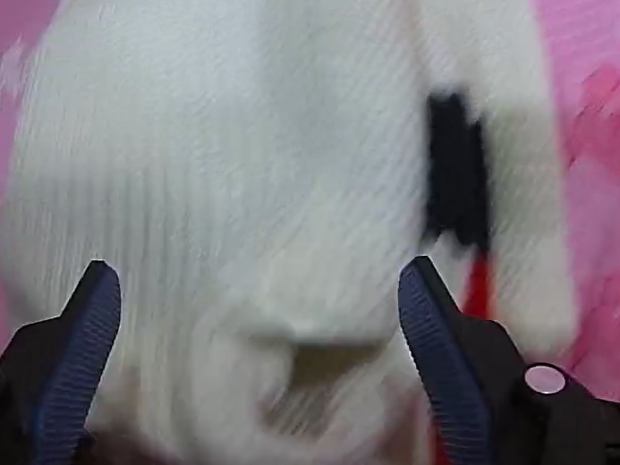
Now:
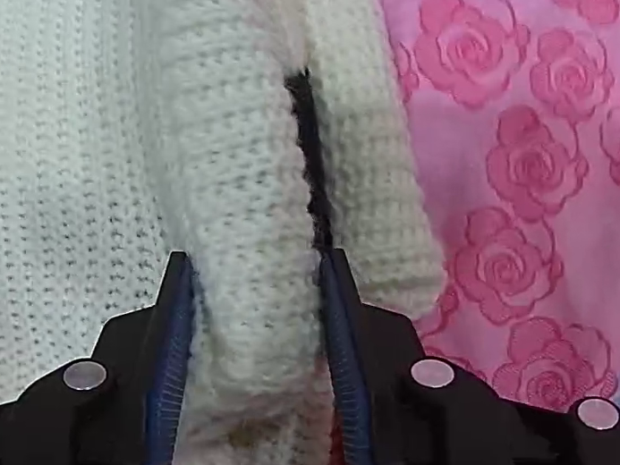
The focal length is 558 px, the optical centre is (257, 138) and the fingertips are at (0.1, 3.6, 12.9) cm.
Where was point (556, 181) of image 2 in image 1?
out of view
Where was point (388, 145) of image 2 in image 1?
[546, 206]
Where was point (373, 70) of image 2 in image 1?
[540, 135]
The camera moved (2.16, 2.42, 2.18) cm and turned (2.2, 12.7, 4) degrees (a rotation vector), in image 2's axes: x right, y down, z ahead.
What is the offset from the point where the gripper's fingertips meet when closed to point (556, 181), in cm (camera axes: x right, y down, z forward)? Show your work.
Same point in image 1: out of view, so can't triangulate
Depth: about 15.2 cm
Right of the camera: about 9.1 cm
Down from the camera: about 1.3 cm
From the fingertips = (right, down, depth) - fingertips = (9.1, 1.3, 15.2) - (0.1, 3.6, 12.9) = (9.0, -2.3, 2.3) cm
Is that point where the fingertips would close? no
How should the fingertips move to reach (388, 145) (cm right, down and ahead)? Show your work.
Same point in image 1: (546, 206)
Lens distortion: too large to triangulate
Depth: about 15.3 cm
Right of the camera = (x - centre x) * depth / focal length = (388 - 257) * 15.3 / 558 = 3.6 cm
Down from the camera = (y - centre y) * depth / focal length = (145 - 138) * 15.3 / 558 = 0.2 cm
From the fingertips = (right, down, depth) - fingertips = (3.6, 0.2, 15.3) - (0.1, 3.6, 12.9) = (3.5, -3.4, 2.4) cm
Is that point where the fingertips would close? no
